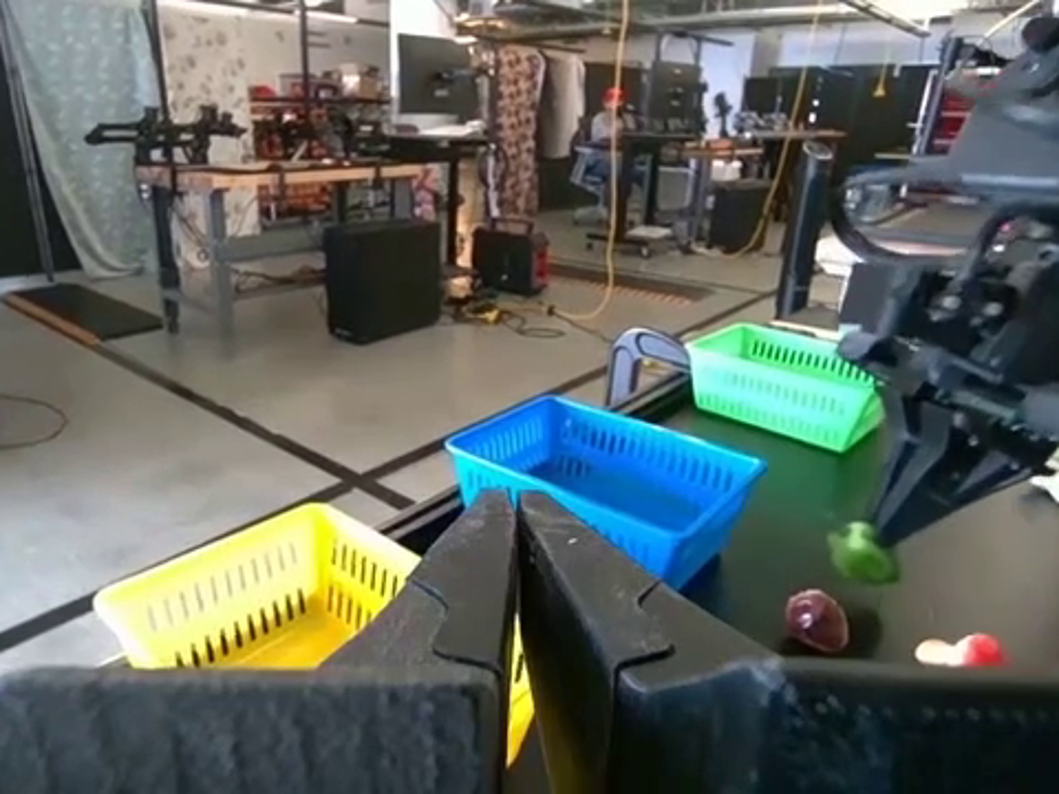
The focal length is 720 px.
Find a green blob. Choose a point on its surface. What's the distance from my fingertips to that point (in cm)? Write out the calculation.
Where the fingertips would meet: pixel (520, 527), depth ~ 11.0 cm
Green blob: pixel (863, 550), depth ~ 36.5 cm
Ahead = object depth - fingertip depth = 36.5 - 11.0 = 25.5 cm
Right of the fingertips ~ 20.1 cm
Down from the fingertips ~ 5.7 cm
Distance = sqrt(ahead**2 + right**2 + down**2) = sqrt(25.5**2 + 20.1**2 + 5.7**2) = 33.0 cm
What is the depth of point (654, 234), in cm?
559.7
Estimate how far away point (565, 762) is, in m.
0.077
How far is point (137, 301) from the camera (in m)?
4.297
